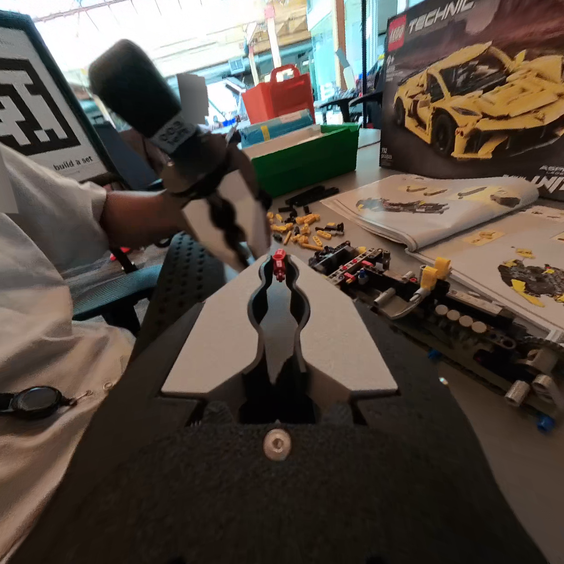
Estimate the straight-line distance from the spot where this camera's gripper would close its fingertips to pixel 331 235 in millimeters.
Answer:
253

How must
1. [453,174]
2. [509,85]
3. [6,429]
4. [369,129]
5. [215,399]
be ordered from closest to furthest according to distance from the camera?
[215,399] → [6,429] → [509,85] → [453,174] → [369,129]

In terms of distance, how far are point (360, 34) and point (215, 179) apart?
627.6 centimetres

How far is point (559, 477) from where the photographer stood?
0.411 feet

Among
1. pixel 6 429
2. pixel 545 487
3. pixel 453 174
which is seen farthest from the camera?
pixel 453 174

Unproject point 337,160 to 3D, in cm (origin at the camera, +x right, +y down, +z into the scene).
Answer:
(13.8, -30.3, 59.1)

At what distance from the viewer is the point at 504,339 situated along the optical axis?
0.517ft

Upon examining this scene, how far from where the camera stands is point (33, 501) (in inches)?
6.32

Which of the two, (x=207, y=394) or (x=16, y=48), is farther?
(x=16, y=48)

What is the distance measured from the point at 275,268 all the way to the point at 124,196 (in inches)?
14.47

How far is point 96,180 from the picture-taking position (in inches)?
22.74

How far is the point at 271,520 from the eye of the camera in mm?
40

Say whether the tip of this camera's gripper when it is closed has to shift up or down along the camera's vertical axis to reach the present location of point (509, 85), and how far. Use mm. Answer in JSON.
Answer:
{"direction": "up", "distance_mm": 249}

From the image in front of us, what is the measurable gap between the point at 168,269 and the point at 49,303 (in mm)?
143

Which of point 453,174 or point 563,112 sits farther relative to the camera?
point 453,174

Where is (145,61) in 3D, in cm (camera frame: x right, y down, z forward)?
(-9.0, -14.5, 15.6)

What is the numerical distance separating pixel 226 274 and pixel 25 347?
8.62 inches

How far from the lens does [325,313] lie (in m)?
0.090

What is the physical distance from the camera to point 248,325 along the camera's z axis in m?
0.084

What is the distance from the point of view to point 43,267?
0.885 feet

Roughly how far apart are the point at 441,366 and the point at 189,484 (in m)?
0.199

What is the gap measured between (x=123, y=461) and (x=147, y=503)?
0.044ft

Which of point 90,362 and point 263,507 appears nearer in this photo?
point 263,507

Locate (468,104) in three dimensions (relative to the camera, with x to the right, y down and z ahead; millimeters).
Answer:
(291, -277, 370)

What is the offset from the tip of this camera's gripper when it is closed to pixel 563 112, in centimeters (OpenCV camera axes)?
(33.8, -18.7, 13.1)

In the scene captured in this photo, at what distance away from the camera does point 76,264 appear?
37.5 cm

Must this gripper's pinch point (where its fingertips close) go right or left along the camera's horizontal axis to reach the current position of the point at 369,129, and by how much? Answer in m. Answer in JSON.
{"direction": "right", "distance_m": 0.371}
